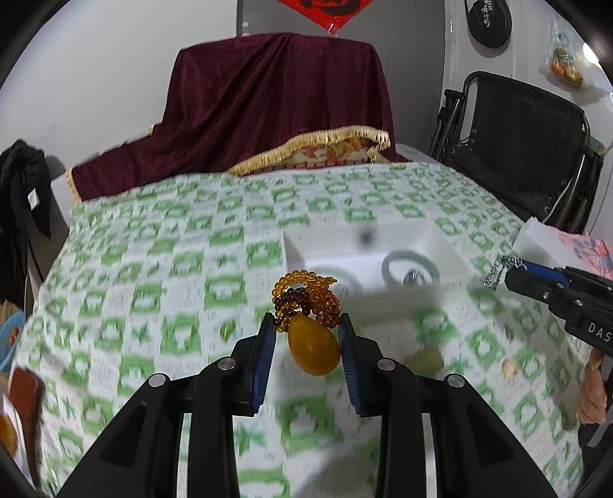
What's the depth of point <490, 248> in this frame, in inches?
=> It's roughly 11.4 in from the lens.
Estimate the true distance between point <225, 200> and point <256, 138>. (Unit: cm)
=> 14.9 cm
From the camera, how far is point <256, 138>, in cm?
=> Its depth is about 41.3 cm.
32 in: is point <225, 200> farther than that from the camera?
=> no
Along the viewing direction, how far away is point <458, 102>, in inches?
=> Around 22.7 in.
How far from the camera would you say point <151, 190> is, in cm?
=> Roughly 37.2 cm from the viewpoint.
